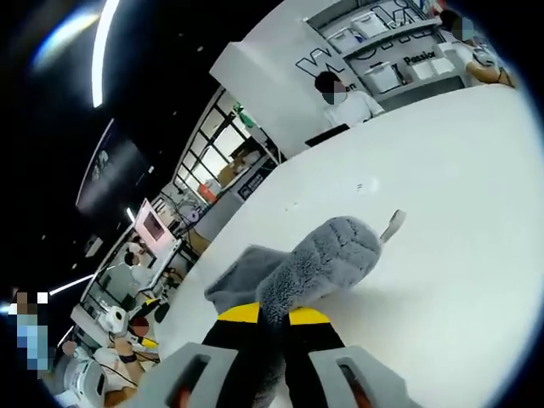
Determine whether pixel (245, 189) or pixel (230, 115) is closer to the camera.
pixel (245, 189)

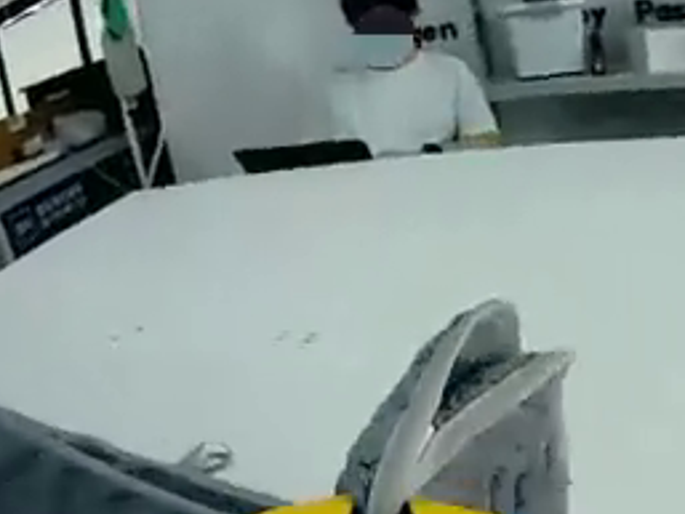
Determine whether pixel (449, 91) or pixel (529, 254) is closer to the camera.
pixel (529, 254)

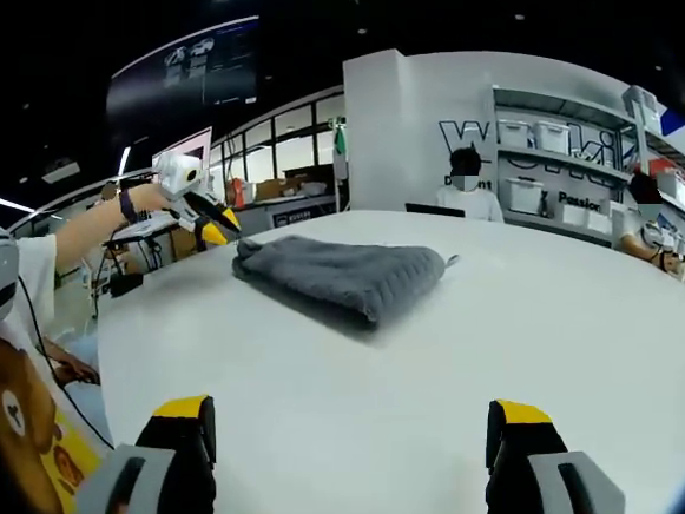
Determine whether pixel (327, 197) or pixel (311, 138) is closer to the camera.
pixel (327, 197)

